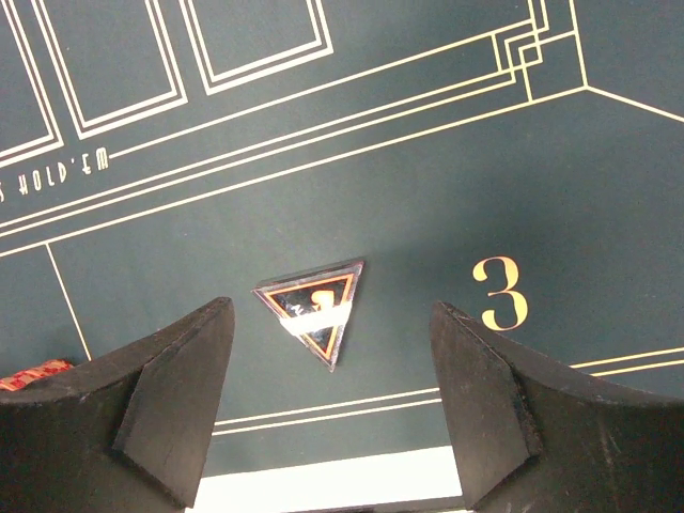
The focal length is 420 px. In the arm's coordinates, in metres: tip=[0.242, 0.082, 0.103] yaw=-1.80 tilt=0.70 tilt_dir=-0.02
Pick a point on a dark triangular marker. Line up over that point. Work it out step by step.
Dark triangular marker: at (312, 310)
Where the gripper would land: (364, 255)
Gap right in the picture ≈ -0.031 m
Gap up in the picture ≈ -0.035 m
Picture right, in the arm's axes = (cos(yaw), sin(yaw)) = (cos(-1.80), sin(-1.80)) = (-0.227, -0.974)
Picture up, in the arm's axes = (-sin(yaw), cos(yaw)) = (0.974, -0.227)
Move = gap right * picture right + gap up * picture up = -0.031 * (-0.227, -0.974) + (-0.035) * (0.974, -0.227) = (-0.027, 0.038) m
New position = tip + move = (0.242, 0.082) + (-0.027, 0.038) = (0.215, 0.120) m
Length of the move = sqrt((-0.027)^2 + 0.038^2) = 0.047 m
Lined up before moving (within 0.02 m)? 0.047 >= 0.02, so no
